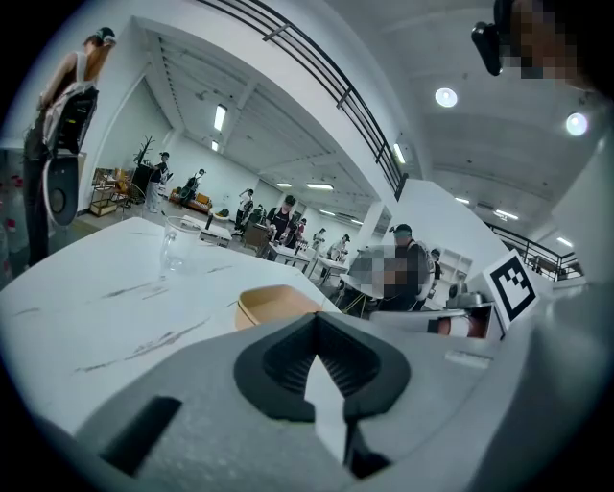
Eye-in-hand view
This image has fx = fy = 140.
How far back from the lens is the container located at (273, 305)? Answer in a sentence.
The range from the camera to the container located at (273, 305) is 0.31 m.
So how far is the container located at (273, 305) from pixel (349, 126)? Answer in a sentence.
From the container located at (273, 305) to pixel (349, 126) it is 2.84 m.
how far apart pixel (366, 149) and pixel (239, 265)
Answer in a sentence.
The 3D distance between pixel (366, 149) and pixel (239, 265) comes to 3.04 m.
